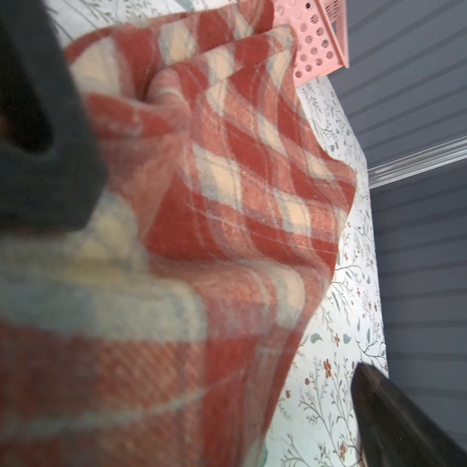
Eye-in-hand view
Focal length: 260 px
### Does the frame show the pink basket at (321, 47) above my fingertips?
Yes.

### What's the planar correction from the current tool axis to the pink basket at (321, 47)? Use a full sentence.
To line the gripper up with the pink basket at (321, 47) in its own frame, it should move 0.082 metres right and 0.134 metres up.

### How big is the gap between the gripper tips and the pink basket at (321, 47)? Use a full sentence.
The pink basket at (321, 47) sits 0.371 metres from the gripper's fingertips.

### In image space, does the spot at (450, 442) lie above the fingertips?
No.

